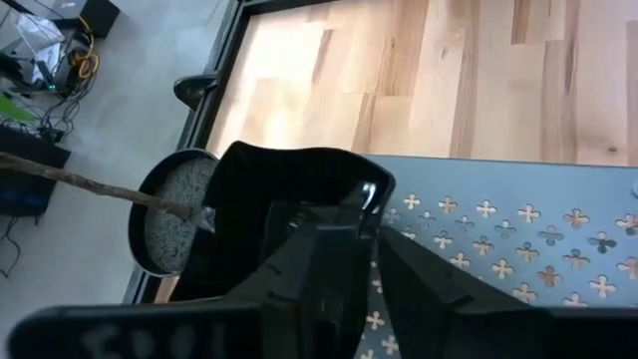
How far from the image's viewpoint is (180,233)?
298mm

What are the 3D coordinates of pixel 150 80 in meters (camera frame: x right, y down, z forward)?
(-1.092, -0.650, 2.037)

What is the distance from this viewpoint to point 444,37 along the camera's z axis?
1.152ft

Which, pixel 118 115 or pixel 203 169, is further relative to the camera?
pixel 118 115

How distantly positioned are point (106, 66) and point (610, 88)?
9.310 feet

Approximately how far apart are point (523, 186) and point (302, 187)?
0.095 metres

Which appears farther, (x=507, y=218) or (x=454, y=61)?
(x=454, y=61)

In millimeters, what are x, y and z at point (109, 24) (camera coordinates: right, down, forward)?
(-1625, -1208, 2440)

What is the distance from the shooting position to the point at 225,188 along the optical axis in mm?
153

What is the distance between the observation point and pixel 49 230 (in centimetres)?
192.2

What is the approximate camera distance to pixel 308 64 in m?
0.419

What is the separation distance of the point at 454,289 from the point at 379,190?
0.218ft

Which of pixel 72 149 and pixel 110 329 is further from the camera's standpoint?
pixel 72 149

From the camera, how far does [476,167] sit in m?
0.147

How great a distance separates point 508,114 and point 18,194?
2.549 m

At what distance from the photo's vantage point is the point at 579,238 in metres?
0.125

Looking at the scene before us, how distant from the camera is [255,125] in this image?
1.388 ft

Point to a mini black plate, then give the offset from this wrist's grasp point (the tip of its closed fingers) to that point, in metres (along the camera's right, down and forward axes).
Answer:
(289,189), offset (-0.025, -0.016, 0.039)
